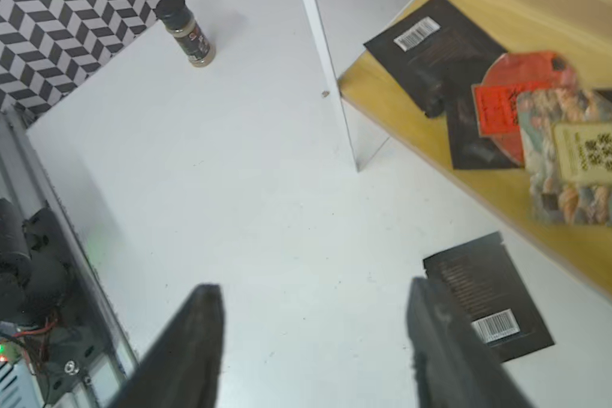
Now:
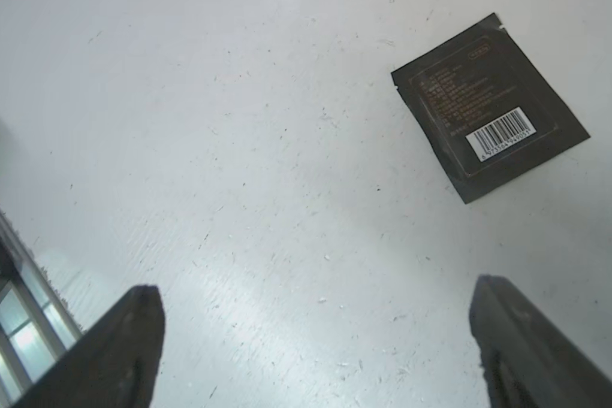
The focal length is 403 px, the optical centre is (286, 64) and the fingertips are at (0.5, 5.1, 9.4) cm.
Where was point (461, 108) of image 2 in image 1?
[469, 299]
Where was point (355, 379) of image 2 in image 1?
out of view
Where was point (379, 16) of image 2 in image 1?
[417, 209]
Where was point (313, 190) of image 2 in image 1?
[356, 336]
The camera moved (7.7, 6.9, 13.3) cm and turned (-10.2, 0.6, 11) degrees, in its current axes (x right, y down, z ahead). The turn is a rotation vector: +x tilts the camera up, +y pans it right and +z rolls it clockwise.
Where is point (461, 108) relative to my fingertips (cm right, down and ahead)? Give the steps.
Match in image 1: (469, 299)
Lens distortion: small, but non-square pixels can throw off triangulation
Depth ≈ 25.0 cm
Right of the camera ≈ 10.8 cm
Down from the camera ≈ 2.5 cm
Offset = (right, down, depth) - fingertips = (10.8, 2.5, 25.0) - (0.5, 5.1, 9.4) = (10.3, -2.6, 15.6) cm
Would closing now pinch that exact spot? no
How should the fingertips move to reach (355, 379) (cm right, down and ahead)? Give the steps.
Match in image 1: out of view, so can't triangulate
Depth ≈ 21.7 cm
Right of the camera ≈ 3.6 cm
Down from the camera ≈ 15.9 cm
Offset = (right, down, depth) - fingertips = (3.6, 15.9, 21.7) - (0.5, 5.1, 9.4) = (3.1, 10.8, 12.3) cm
Would closing now pinch that exact spot? no
